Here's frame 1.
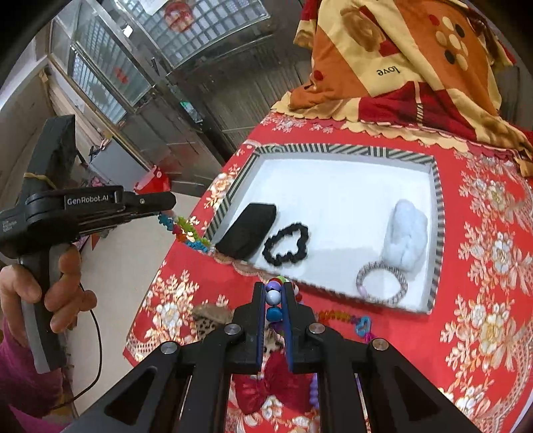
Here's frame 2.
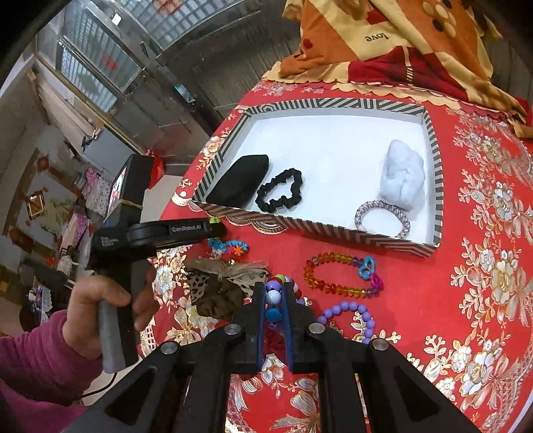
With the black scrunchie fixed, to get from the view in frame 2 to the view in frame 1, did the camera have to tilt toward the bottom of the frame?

no

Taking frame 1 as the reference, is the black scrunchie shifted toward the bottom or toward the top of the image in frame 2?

toward the top

